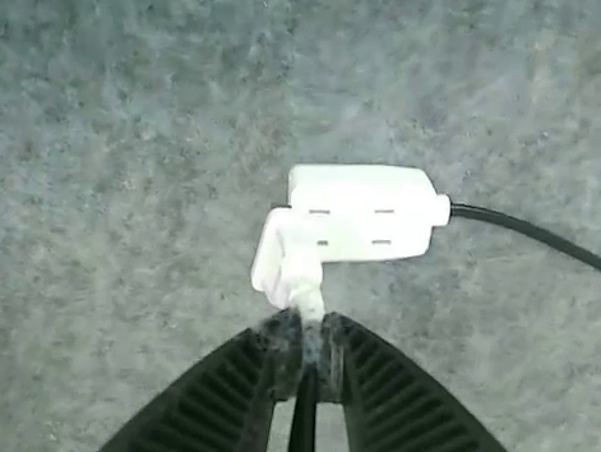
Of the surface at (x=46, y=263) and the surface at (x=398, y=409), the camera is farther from the surface at (x=46, y=263).
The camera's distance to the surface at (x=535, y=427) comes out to 25.1 centimeters.
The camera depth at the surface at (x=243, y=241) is 21.9 centimeters.
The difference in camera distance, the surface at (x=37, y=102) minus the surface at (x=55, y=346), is -4.2 centimeters.
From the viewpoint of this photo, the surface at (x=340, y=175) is 19.3 centimeters away.
